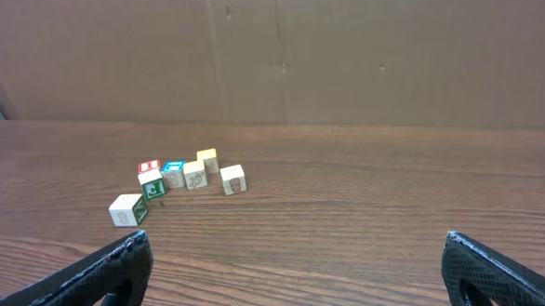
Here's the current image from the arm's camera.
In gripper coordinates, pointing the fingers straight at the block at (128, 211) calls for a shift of 0.212 m to the left and 0.171 m down.
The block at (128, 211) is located 0.358 m from the end effector's fingertips.
